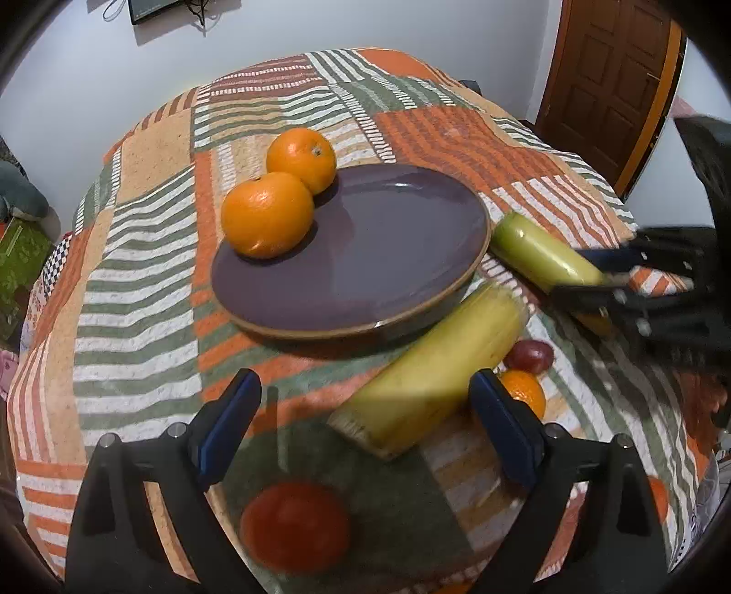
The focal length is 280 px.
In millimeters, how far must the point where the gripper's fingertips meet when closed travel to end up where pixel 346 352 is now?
21

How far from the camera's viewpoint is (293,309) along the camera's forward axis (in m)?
0.152

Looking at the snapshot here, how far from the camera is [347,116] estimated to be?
0.292m

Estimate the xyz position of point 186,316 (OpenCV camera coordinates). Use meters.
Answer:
(-0.129, 0.016, 0.172)

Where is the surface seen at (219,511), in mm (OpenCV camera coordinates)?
(-77, 113, 99)

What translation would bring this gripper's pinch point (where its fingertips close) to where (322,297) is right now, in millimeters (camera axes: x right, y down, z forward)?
(-25, -33, 31)

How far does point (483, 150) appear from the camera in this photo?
0.244 m

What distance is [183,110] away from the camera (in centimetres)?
26.5

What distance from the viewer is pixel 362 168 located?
0.248 meters

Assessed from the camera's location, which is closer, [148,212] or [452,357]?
[452,357]

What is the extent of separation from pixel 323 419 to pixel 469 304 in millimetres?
93

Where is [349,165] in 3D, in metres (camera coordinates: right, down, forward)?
(-0.018, -0.132, 0.266)

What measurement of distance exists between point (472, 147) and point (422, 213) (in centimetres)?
13.2

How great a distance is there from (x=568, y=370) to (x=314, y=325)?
0.145 m

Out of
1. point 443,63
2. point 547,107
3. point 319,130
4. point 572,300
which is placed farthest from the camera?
point 547,107

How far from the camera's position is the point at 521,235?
154 mm

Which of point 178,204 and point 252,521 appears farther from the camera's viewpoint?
point 178,204

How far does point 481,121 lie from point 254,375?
40.5cm

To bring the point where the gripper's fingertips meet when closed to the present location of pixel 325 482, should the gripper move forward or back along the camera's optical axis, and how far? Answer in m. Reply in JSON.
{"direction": "back", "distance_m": 0.020}

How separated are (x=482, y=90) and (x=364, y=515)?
1.932 m

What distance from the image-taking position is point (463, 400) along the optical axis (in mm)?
115

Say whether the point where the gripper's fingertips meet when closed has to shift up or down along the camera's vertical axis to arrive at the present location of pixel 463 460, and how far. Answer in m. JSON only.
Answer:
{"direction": "down", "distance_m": 0.045}

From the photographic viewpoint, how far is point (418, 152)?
0.277 m

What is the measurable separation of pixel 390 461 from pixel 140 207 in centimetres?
34.9

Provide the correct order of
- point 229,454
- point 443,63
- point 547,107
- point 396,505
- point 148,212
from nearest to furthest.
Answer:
point 229,454 < point 396,505 < point 148,212 < point 443,63 < point 547,107

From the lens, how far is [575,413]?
4.43 inches
